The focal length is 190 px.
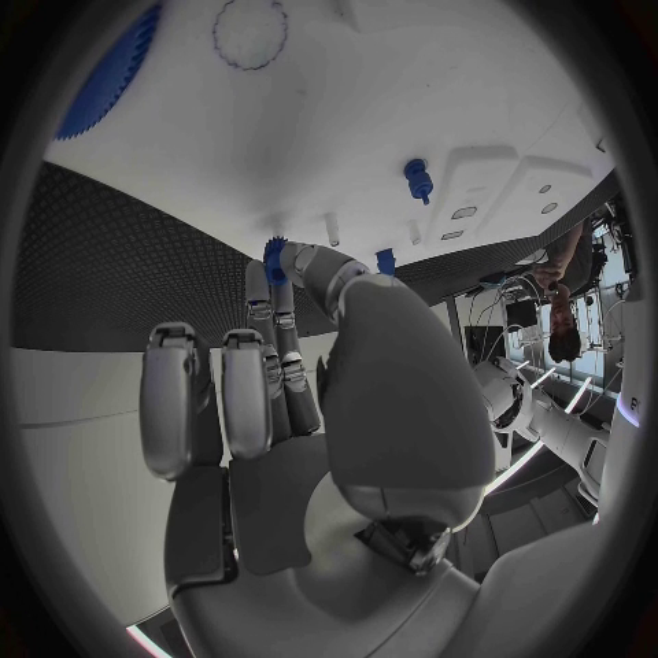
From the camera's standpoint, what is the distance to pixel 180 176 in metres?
0.07

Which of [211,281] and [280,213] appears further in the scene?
[211,281]

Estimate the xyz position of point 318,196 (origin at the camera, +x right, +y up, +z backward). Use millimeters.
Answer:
(-3, 70, -112)

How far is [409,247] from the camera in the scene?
20.2 cm

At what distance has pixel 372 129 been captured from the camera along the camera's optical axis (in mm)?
70

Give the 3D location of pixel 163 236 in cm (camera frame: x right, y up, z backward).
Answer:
(-12.3, 5.7, -10.5)

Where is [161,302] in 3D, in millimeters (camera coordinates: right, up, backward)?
(-226, 29, -199)

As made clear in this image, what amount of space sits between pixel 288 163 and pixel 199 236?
0.09 meters

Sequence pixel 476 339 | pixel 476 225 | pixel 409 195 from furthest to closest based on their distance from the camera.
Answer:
1. pixel 476 339
2. pixel 476 225
3. pixel 409 195

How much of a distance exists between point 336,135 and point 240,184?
0.06 m

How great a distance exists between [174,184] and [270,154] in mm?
56

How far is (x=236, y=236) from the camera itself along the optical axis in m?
0.13

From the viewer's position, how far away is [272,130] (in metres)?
0.06

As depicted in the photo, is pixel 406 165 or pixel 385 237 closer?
pixel 406 165

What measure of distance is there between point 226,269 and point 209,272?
0.02 m

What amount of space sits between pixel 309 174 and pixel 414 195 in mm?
65

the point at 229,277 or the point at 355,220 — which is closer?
the point at 355,220

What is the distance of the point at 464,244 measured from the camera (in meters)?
0.20

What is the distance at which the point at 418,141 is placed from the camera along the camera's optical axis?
7.5 centimetres

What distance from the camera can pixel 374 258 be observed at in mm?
220

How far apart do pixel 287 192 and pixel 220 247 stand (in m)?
0.08

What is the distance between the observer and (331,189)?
0.11m

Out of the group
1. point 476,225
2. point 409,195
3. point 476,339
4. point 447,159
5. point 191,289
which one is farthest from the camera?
point 476,339
